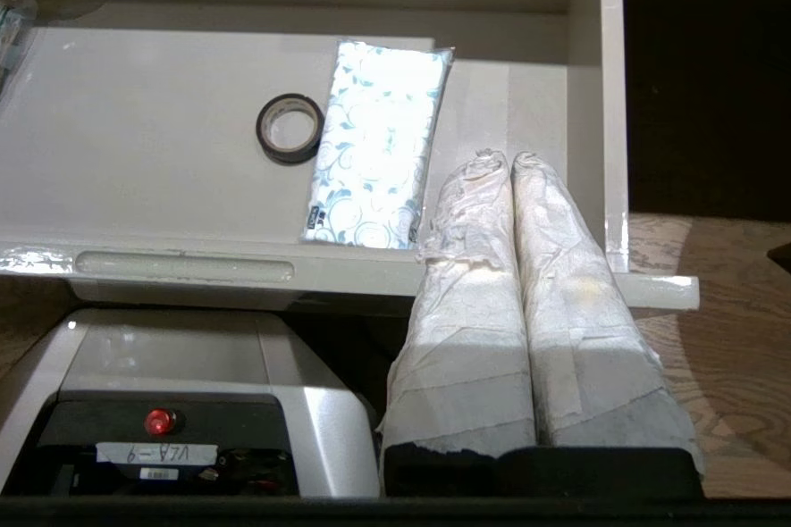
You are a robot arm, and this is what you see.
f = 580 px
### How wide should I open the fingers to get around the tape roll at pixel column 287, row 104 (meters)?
About 0.062 m, judging by the image.

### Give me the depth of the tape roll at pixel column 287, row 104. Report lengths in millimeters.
Its depth is about 552 mm.

